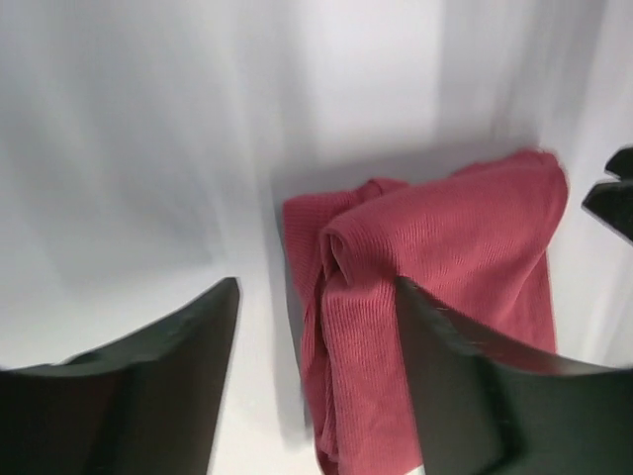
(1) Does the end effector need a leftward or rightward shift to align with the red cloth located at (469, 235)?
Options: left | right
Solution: right
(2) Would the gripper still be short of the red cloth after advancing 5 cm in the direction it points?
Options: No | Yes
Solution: No
